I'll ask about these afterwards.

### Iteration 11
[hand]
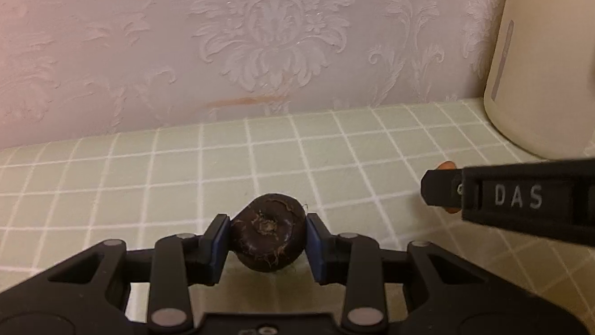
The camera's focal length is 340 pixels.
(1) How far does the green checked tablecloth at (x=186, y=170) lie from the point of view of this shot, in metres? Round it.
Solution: 0.23 meters
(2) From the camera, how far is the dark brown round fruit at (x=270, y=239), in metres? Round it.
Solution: 0.14 meters
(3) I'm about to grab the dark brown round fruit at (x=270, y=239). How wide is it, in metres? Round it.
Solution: 0.04 meters

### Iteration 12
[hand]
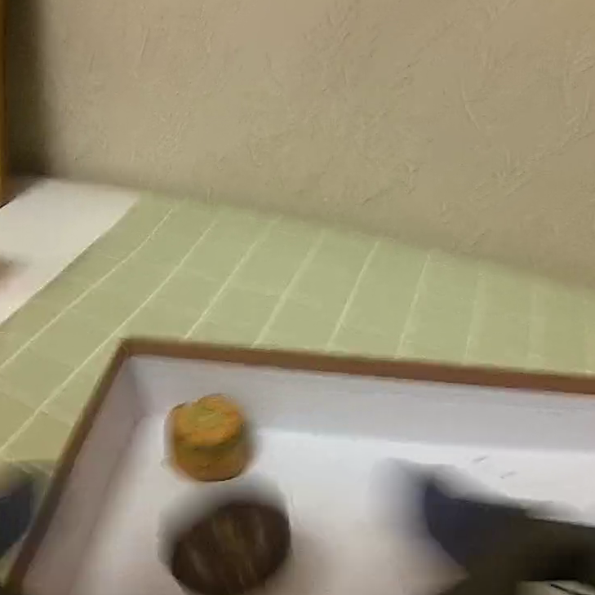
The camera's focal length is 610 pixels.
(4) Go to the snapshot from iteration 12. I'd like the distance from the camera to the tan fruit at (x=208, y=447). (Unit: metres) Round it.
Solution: 0.24 meters
